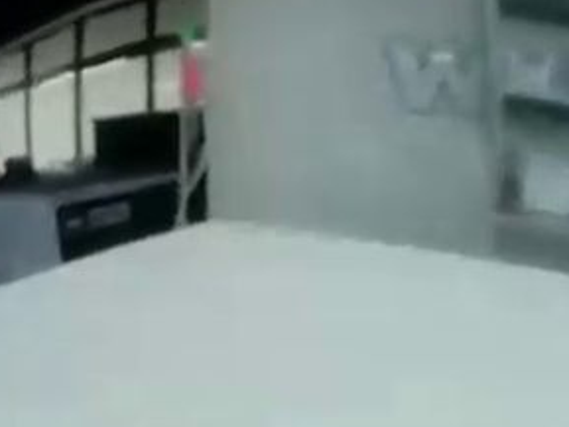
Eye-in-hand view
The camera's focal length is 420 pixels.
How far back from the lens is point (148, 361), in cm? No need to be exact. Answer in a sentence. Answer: From the viewpoint of this photo, point (148, 361) is 34 cm away.
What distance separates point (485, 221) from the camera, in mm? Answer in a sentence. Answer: The distance from the camera to point (485, 221) is 2216 mm.
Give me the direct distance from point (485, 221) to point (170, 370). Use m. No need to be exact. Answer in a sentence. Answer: Measured in 3D, the distance from point (485, 221) to point (170, 370) is 2.28 m.
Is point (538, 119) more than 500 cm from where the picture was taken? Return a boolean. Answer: false
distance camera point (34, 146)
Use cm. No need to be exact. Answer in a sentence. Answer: In this image, the depth of point (34, 146) is roughly 392 cm.
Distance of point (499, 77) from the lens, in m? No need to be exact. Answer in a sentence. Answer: Point (499, 77) is at a depth of 1.62 m.
